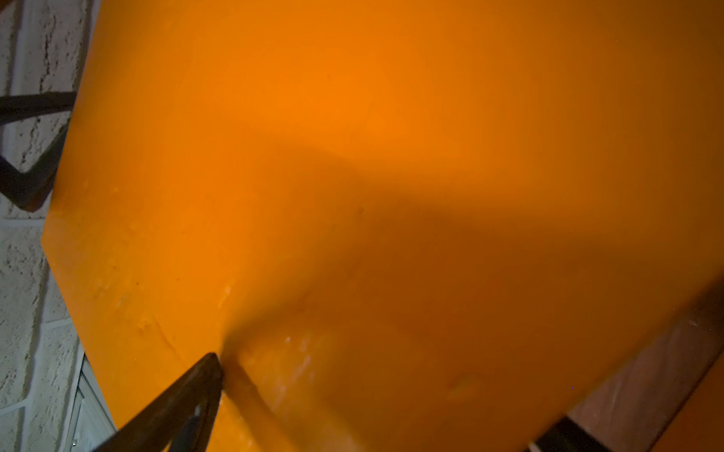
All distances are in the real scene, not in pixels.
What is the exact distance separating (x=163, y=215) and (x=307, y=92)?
3.16 inches

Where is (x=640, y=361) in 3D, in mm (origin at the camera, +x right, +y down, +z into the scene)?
(145, 64, 127)

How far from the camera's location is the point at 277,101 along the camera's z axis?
0.075m

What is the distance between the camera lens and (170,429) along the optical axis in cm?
6.7

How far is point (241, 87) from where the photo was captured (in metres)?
0.082

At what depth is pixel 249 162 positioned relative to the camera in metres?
0.081

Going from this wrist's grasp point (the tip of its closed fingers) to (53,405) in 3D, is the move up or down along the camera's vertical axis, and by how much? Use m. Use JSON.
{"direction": "down", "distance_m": 0.213}

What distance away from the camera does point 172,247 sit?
10.3 centimetres

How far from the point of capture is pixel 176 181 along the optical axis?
100 millimetres

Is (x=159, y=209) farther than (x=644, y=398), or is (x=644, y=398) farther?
(x=644, y=398)

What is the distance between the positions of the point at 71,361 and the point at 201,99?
0.533 metres

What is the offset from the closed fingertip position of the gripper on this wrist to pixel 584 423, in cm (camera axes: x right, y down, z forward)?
(12.5, 5.0, 4.1)

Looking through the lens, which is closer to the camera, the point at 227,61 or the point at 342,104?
the point at 342,104

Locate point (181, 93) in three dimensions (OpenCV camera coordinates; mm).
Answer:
(-66, -47, 99)

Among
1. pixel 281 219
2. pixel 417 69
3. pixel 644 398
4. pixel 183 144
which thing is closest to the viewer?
pixel 417 69

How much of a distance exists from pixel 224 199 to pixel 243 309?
0.120ft

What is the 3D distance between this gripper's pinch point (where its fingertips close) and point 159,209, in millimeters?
99

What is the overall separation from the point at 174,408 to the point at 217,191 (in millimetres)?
61

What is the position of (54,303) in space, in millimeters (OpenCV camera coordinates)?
(-401, 101, 342)

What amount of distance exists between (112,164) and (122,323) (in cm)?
7.4

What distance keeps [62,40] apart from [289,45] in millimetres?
394

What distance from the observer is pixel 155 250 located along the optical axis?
10.8 cm

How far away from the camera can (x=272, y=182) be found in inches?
3.05

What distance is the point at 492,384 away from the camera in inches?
2.43

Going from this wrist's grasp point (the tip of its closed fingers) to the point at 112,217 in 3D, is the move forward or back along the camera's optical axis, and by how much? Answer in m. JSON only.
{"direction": "forward", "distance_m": 0.031}

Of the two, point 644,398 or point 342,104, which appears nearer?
point 342,104

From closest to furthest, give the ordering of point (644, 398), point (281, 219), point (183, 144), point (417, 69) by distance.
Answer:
point (417, 69) < point (281, 219) < point (183, 144) < point (644, 398)
